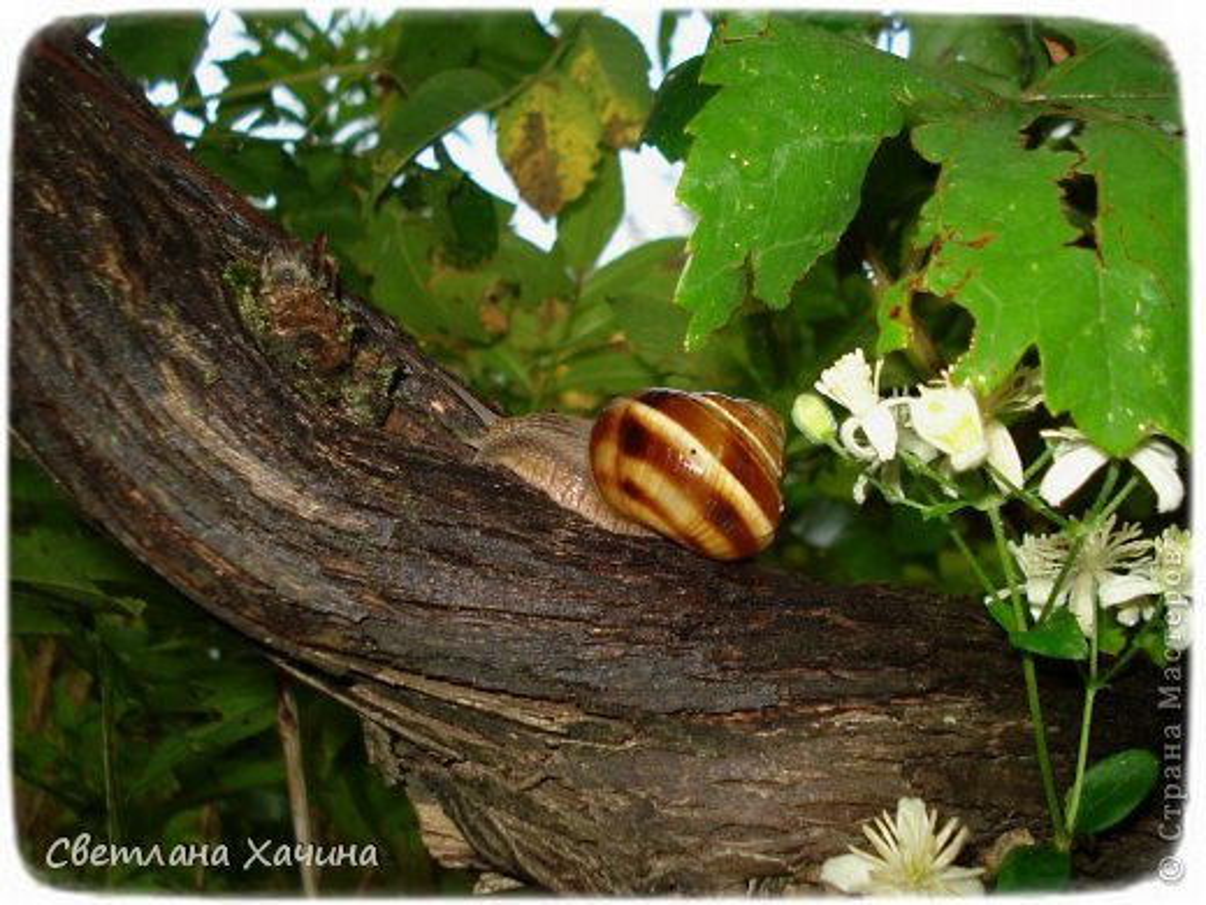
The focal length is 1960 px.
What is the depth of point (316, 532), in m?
0.29
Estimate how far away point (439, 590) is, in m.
0.30
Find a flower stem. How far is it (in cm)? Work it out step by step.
Pixel: (1030, 685)
Edge pixels: (996, 507), (1063, 848)
Apparent span = √((1063 - 996)² + (848 - 507)²) = 348 px
Physical span ≈ 5.5 cm
Depth = focal length · physical span / apparent span = 1960 · 5.5 / 348 = 31.0 cm
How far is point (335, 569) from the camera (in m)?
0.29
